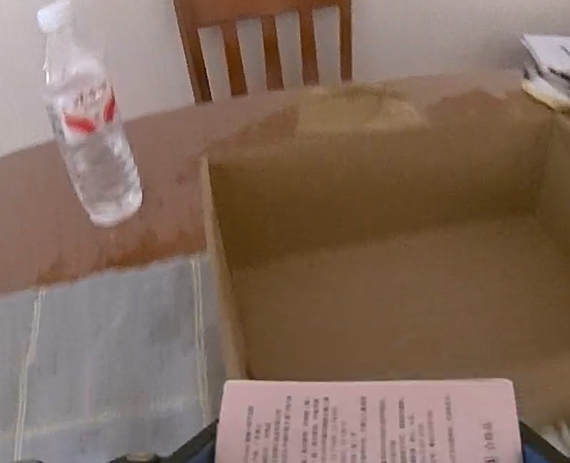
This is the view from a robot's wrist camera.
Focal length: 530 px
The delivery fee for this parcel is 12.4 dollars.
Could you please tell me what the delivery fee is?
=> 12.4 dollars
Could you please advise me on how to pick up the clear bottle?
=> Grip it gently around the middle and keep it upright, as thin plastic can squash easily.
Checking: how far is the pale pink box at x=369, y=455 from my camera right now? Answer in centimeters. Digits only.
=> 11.6
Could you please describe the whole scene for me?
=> An open, empty-looking cardboard box sits on a brown table that is partly covered by a grey cloth with pale lines. A clear bottle with a red and white label stands to the left, and a pink item covered in printed text is in the foreground. Behind the table are a wooden chair back and a pale wall.
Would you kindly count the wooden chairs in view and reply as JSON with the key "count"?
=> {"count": 1}
